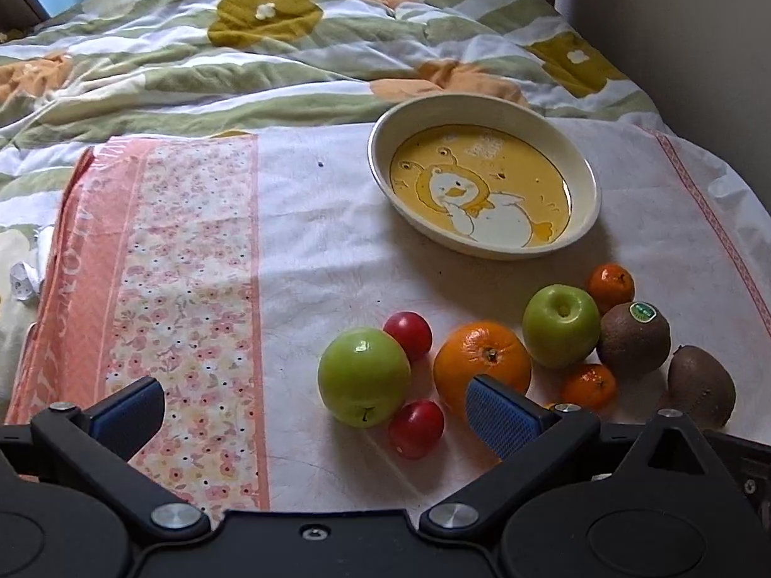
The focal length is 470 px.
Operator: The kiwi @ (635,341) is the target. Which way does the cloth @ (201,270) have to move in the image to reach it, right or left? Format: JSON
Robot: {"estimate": "right"}
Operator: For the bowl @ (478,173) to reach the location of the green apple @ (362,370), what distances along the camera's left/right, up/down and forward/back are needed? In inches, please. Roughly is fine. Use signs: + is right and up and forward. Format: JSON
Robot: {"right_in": -5, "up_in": -5, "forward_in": -6}
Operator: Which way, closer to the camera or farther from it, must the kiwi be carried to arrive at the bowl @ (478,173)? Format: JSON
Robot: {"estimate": "farther"}
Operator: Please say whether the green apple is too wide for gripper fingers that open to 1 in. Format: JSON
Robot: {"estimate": true}
